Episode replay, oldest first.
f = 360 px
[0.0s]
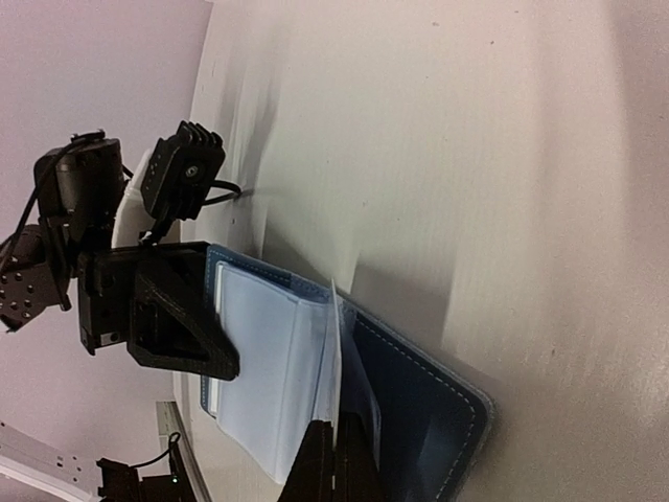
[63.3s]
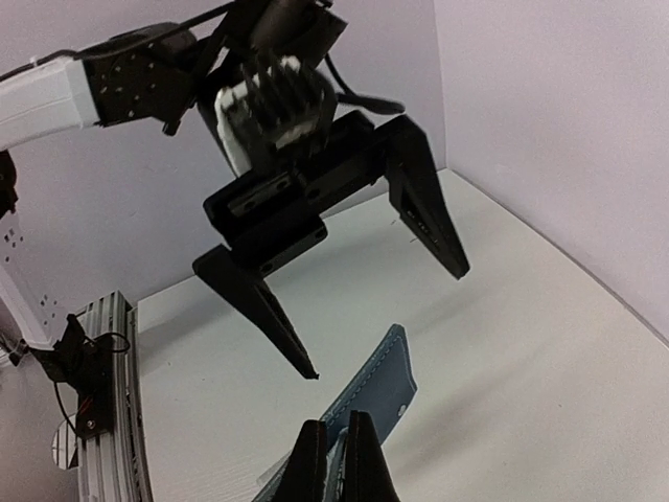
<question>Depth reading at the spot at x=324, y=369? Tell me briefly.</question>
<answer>Looks like 46.0 cm.</answer>
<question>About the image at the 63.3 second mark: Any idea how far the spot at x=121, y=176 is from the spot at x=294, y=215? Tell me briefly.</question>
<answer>Just about 46.4 cm.</answer>
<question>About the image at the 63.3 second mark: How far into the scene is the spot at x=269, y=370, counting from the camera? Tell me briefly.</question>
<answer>47.4 cm or so.</answer>
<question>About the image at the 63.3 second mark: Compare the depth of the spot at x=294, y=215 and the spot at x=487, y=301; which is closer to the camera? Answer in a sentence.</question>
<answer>The closer one is the spot at x=294, y=215.</answer>
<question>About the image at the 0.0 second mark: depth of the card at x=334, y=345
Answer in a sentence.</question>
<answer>I'd say 11.6 cm.</answer>
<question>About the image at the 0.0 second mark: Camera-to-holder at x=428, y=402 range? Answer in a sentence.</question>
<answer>The holder at x=428, y=402 sits about 8.6 cm away.</answer>
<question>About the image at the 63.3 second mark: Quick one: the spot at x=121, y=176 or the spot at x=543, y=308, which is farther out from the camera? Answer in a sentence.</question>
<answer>I think the spot at x=121, y=176.</answer>
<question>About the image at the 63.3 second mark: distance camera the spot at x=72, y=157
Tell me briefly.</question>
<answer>Approximately 46.5 cm.</answer>
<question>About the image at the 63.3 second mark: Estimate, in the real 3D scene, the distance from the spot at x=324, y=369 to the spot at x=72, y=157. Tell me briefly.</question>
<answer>~50.8 cm</answer>
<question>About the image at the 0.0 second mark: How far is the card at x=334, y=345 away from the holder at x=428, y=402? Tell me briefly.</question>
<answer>4.0 cm or so.</answer>
